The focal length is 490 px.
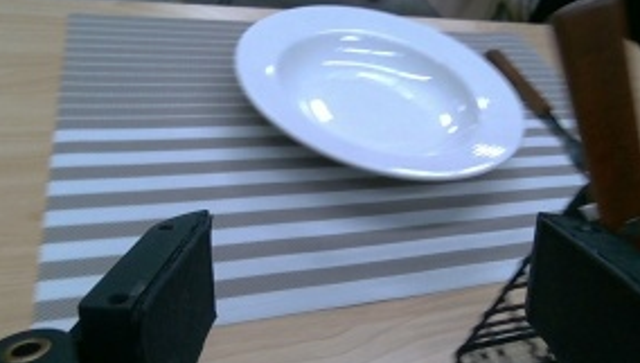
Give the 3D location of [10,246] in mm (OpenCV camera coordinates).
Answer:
(-154, 33, 243)

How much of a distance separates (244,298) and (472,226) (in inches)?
6.14

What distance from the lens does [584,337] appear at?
0.269 feet

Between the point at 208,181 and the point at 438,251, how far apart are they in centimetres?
14.5

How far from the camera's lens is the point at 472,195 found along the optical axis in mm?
336

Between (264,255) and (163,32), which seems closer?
(264,255)

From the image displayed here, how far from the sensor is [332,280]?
10.32 inches

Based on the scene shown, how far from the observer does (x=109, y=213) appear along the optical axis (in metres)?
0.27

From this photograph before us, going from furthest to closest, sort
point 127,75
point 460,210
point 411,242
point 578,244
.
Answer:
point 127,75 > point 460,210 > point 411,242 > point 578,244

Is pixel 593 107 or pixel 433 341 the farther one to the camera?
pixel 433 341

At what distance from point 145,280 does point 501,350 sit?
216 millimetres

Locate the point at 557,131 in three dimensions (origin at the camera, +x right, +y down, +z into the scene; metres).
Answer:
(0.202, -0.042, 0.415)

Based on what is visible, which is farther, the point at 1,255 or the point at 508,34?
the point at 508,34

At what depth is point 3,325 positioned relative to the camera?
0.699 ft

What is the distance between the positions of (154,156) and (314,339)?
153 millimetres

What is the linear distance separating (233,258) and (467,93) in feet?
0.76

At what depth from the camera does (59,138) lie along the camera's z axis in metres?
0.30

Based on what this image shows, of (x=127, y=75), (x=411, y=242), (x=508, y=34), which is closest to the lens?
(x=411, y=242)

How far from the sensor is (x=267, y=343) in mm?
229

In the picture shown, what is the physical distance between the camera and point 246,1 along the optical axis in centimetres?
198.5

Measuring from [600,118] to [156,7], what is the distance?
0.41 meters

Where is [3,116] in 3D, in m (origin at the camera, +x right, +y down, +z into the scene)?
(-0.196, -0.040, 0.309)

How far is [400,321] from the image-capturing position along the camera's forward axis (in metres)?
0.25
